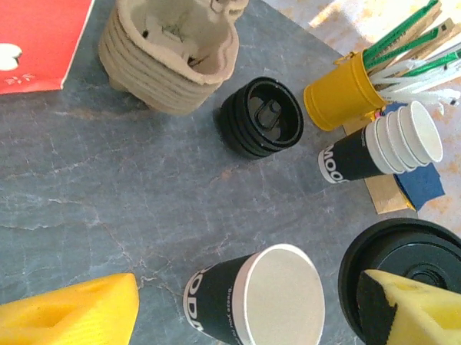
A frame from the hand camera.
**Question:** Hey, is the red paper bag at (41, 21) within 10 inches of your fingertips right now?
**Answer:** Yes.

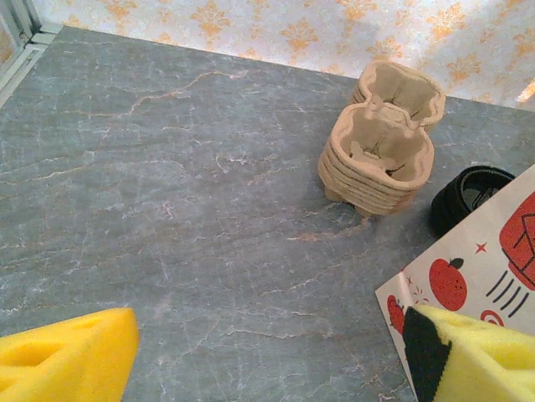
**Question:** Hey, is the paper bag at (476, 274) within 9.7 inches of your fingertips right now?
**Answer:** Yes.

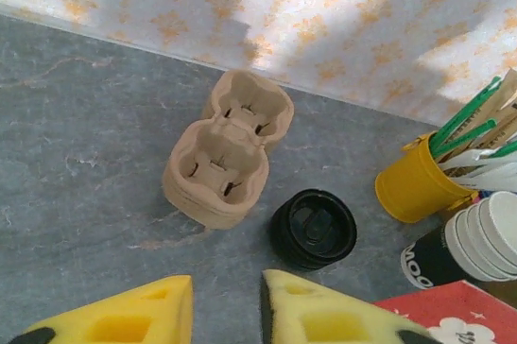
**Question:** Hey, is the black lid at (312, 229) within 30 inches of your fingertips right now?
**Answer:** Yes.

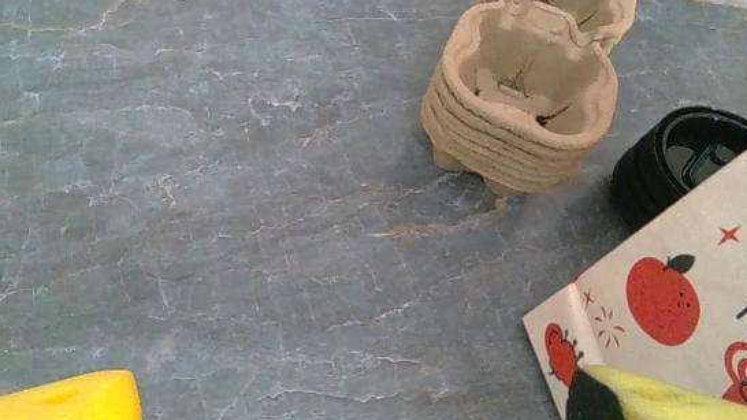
**Question:** Hey, is the paper bag at (682, 308) within 3 inches of your fingertips right now?
**Answer:** No.

